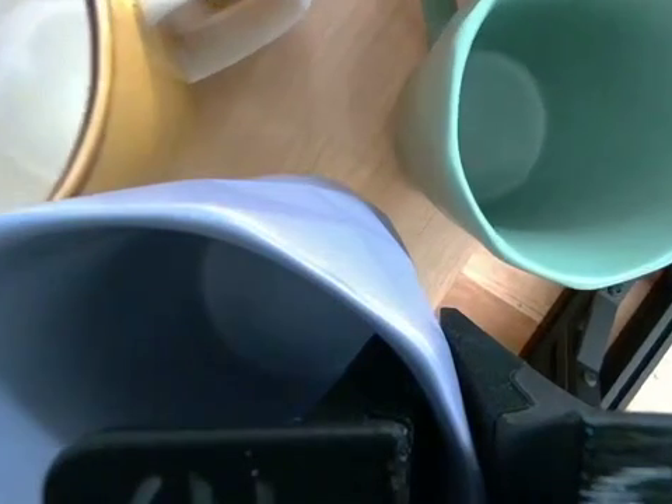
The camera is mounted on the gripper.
(1) How much more distant than the spot at (461, 210) is the spot at (534, 343) in millimetres? Answer in a sentence.
Solution: The spot at (534, 343) is 158 millimetres farther back.
(2) Roughly how far is the blue-grey mug at (205, 308) from the spot at (289, 247) in the actual scene in millimetres? Tell me briefly.
Solution: ~88 millimetres
(3) Tell me how far into the scene the blue-grey mug at (205, 308) sits, measured from the camera. Report lengths in millimetres. Answer in a sentence.
Solution: It's roughly 141 millimetres from the lens.
(4) what depth is the spot at (317, 363) at
Report lengths in millimetres. Answer in a sentence.
Solution: That's 142 millimetres.
(5) i need the depth for the spot at (608, 311)
Report lengths in millimetres. Tell me briefly.
Solution: 242 millimetres, roughly.
(6) Camera-to-spot at (130, 322) range in millimetres? Answer in a sentence.
Solution: It's about 117 millimetres away.
(7) the spot at (289, 247) further than 130 millimetres from cam
(yes/no)
Solution: No
